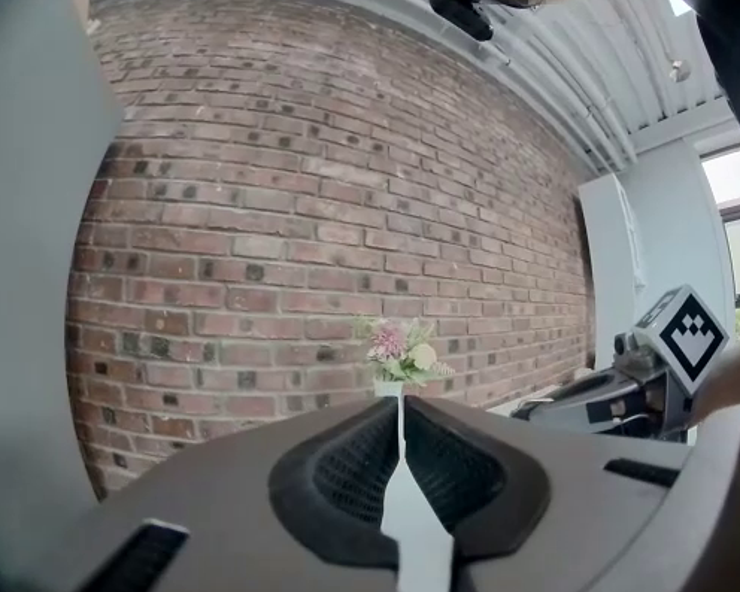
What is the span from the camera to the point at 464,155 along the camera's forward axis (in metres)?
0.78

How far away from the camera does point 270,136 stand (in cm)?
52.9

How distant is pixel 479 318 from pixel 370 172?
60.0cm

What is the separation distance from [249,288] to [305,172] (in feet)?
1.09

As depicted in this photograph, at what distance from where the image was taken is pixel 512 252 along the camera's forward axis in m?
0.82

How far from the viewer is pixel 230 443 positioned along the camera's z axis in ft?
0.20

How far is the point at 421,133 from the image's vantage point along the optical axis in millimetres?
707

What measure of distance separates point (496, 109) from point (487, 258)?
38.90 inches

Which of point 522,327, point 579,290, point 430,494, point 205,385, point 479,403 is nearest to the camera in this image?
point 430,494

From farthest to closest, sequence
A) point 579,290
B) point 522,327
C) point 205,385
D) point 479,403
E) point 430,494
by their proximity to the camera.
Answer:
point 579,290 → point 522,327 → point 479,403 → point 205,385 → point 430,494

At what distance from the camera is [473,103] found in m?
0.86

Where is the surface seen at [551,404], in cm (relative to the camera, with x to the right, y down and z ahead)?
(16.2, 10.3, 15.7)

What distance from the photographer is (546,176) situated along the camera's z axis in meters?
1.04

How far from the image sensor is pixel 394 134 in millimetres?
666

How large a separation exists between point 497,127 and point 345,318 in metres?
1.25

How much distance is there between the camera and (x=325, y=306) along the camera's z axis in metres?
0.55

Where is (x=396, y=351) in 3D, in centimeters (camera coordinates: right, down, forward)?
(4.3, 9.3, 37.2)

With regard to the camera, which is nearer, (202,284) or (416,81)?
(202,284)

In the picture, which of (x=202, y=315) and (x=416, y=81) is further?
(x=416, y=81)

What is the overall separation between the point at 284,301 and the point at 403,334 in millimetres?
294

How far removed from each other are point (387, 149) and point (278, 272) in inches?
20.04

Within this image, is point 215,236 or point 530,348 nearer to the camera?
point 215,236

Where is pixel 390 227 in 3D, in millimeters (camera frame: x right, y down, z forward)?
(56, -198, 629)
